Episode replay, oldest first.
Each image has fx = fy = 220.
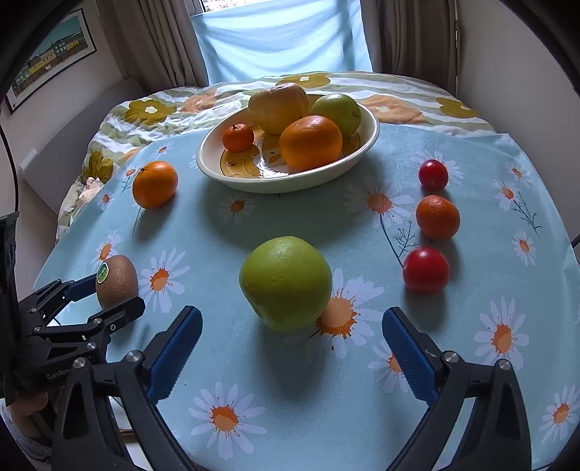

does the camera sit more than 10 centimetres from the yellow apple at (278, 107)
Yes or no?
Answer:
Yes.
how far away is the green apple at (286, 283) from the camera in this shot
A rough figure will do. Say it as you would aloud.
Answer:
Ten centimetres.
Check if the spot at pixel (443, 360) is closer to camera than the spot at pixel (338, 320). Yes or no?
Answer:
Yes.
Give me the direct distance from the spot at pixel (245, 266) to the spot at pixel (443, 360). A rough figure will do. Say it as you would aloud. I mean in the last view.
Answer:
Ten centimetres.
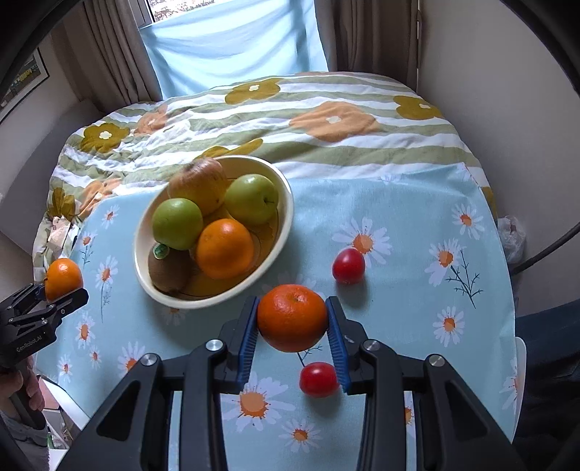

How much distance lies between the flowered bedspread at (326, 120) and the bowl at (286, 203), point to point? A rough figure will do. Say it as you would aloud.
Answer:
Fifty-seven centimetres.
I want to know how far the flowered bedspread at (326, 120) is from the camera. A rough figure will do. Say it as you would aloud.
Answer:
Sixty-four centimetres.
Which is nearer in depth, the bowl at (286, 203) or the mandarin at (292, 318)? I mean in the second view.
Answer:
The mandarin.
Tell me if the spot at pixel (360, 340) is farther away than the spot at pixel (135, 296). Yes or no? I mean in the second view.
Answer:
No.
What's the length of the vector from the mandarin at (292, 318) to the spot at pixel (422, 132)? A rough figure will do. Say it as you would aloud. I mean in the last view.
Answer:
Seventy-three centimetres.
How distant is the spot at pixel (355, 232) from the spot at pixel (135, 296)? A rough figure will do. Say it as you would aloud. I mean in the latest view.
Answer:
Twenty-eight centimetres.
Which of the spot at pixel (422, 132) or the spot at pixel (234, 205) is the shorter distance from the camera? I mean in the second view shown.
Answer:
The spot at pixel (234, 205).
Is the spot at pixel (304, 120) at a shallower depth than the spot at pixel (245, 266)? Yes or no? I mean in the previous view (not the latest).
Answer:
No.
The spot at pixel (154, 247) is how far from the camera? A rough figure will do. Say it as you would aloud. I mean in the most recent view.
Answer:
Twenty centimetres.
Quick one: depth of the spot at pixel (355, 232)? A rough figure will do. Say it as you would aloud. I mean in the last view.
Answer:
Twenty-three centimetres.
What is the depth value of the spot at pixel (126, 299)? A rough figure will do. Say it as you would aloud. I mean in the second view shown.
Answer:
Twenty-three centimetres.
